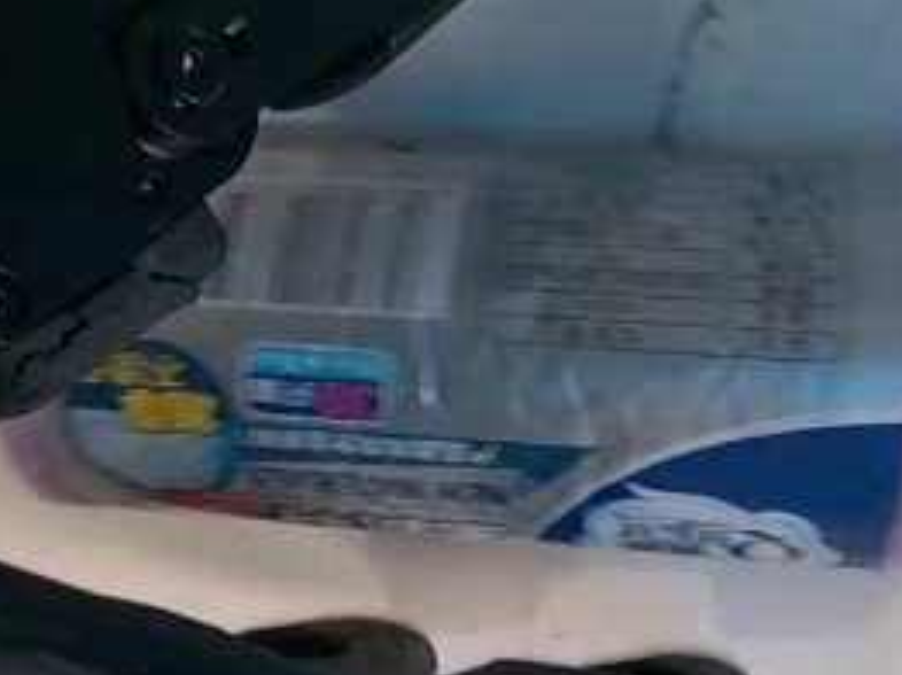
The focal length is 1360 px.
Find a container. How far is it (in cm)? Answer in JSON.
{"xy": [576, 366], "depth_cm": 14.5}
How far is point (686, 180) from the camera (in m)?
0.158
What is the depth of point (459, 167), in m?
0.162
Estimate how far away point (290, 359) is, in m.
0.150
